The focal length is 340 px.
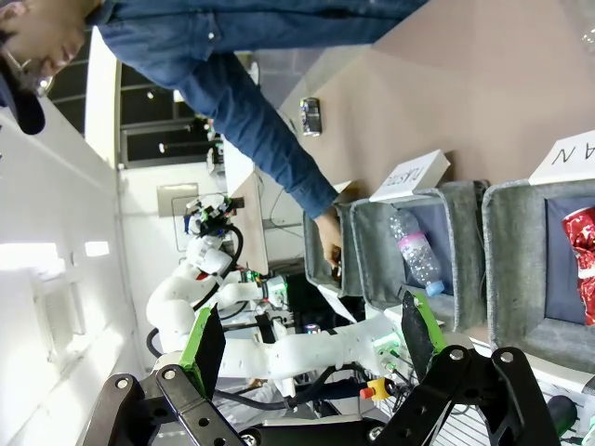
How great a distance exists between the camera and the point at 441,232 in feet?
1.750

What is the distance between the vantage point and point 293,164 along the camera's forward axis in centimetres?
66.6

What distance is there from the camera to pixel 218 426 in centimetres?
7.9

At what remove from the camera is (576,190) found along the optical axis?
27.4 centimetres

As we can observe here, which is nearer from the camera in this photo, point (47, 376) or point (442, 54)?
point (442, 54)

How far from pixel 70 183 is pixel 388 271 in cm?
350.2

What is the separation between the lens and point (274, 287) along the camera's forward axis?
1725mm

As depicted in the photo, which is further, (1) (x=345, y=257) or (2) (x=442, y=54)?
(1) (x=345, y=257)

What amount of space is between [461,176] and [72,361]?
3.046m

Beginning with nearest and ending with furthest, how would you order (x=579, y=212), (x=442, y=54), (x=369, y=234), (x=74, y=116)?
(x=579, y=212) → (x=442, y=54) → (x=369, y=234) → (x=74, y=116)

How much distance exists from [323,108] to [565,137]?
0.760 metres

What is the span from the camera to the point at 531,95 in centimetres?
31.8

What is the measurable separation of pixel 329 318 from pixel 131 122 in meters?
4.213

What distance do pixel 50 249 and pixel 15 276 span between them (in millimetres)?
644

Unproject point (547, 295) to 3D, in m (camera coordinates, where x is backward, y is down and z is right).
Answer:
(-0.329, 0.076, 0.314)

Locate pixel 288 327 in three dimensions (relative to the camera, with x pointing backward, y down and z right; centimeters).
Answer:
(-173.8, 49.8, -1.7)

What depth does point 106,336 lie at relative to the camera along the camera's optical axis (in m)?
3.118

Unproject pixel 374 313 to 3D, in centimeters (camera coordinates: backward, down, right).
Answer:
(-87.6, 21.7, 22.1)

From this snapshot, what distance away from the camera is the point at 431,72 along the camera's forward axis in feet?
1.641

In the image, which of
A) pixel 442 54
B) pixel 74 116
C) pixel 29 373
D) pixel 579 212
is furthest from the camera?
pixel 74 116

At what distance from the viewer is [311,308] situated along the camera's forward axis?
1713mm

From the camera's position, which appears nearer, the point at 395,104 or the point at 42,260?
the point at 395,104

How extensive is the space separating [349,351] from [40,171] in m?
2.998
